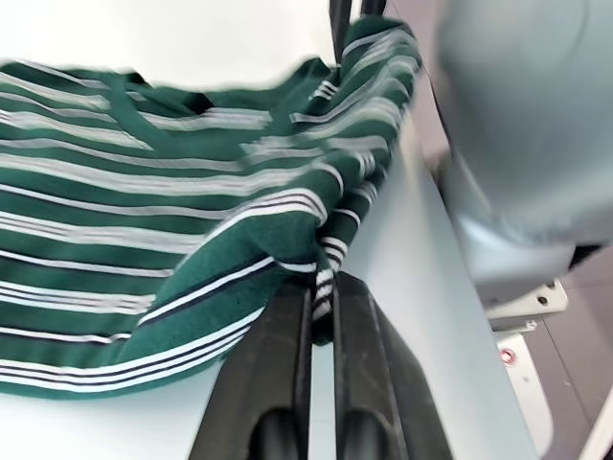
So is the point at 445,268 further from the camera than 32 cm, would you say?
no

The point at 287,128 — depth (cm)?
About 20.2 cm from the camera.

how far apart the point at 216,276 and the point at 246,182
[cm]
That's roughly 9.5 cm.

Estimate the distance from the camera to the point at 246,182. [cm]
Maybe 18.1 cm.

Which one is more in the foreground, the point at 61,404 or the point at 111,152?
Pretty sure it's the point at 61,404.

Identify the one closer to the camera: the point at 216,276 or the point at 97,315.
The point at 216,276, by the look of it.

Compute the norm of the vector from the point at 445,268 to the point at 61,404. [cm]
Estimated: 22.2 cm.

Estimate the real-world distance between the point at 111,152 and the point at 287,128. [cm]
Just about 11.5 cm.

